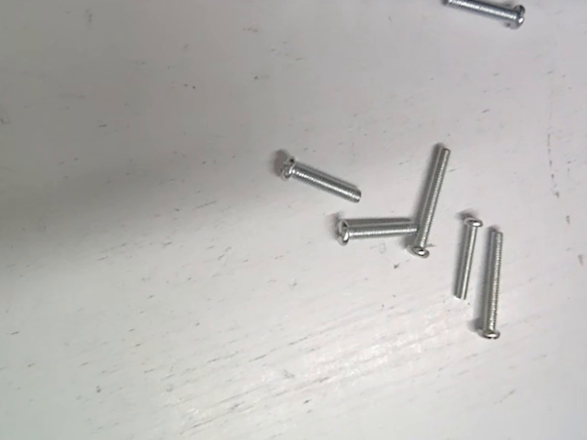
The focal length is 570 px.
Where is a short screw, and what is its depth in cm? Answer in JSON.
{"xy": [440, 151], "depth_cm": 23.5}
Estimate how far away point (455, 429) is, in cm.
25.0
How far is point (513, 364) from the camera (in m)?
0.254
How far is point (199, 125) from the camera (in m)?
0.213
